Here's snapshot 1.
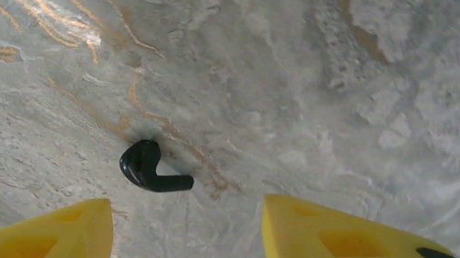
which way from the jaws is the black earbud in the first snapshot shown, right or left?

left

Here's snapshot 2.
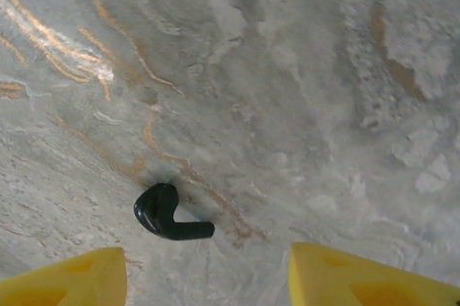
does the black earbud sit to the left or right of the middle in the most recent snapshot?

left

